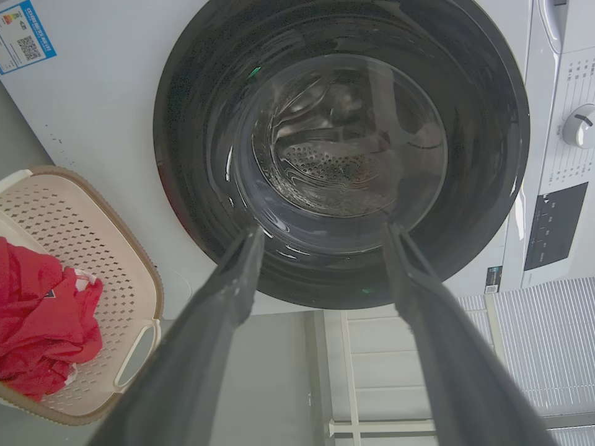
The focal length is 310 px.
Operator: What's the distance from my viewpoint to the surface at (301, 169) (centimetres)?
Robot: 50.9 cm
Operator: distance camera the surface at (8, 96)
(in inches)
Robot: 19.2 in
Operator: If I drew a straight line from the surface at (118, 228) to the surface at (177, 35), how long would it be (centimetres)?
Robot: 29.2 cm
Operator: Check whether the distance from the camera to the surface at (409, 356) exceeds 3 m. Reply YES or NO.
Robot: NO
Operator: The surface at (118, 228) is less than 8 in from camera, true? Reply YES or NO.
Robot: NO
